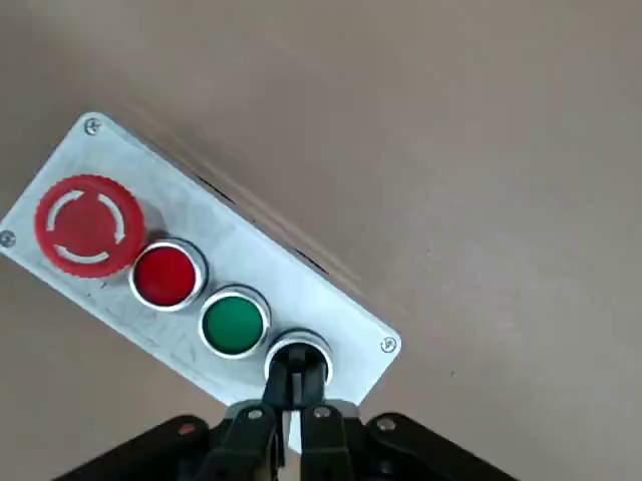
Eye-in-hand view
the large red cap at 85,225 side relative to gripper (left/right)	left
